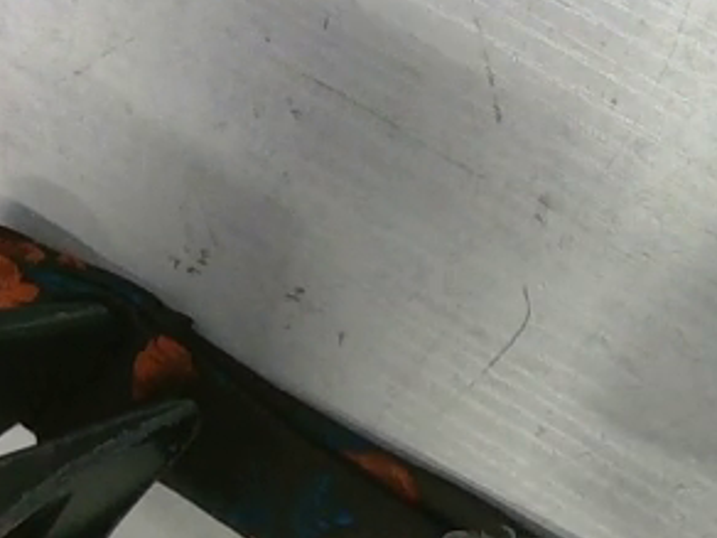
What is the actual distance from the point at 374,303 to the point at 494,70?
52 millimetres

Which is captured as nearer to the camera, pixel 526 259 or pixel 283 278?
pixel 526 259

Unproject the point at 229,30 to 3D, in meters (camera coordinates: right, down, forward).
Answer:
(-0.022, -0.042, 0.183)

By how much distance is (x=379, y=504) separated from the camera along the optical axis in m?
0.194

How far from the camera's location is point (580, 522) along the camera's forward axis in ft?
0.583

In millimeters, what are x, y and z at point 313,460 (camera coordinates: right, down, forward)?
(-9, 40, 201)

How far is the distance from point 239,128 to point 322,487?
0.073 metres

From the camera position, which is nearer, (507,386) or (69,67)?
(507,386)

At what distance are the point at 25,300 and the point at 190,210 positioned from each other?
43 millimetres

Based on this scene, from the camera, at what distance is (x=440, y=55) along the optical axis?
0.529 feet

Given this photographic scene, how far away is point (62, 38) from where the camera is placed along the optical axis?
20.6 centimetres

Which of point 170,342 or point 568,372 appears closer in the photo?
point 568,372

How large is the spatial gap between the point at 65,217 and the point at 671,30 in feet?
0.463

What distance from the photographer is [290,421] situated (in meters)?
0.204

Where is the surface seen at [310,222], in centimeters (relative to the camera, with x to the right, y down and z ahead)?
(-0.8, -0.8, 18.8)

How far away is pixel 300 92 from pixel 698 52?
0.235 ft

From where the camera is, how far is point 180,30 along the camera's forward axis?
18.9 cm

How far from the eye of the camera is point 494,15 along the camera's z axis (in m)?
0.154

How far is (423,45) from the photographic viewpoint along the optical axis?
162mm

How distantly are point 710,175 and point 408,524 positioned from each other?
0.304 ft

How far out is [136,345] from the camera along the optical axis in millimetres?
214

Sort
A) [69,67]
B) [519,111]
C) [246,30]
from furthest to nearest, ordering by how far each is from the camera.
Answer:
[69,67], [246,30], [519,111]

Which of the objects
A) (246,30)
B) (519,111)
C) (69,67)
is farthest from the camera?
(69,67)
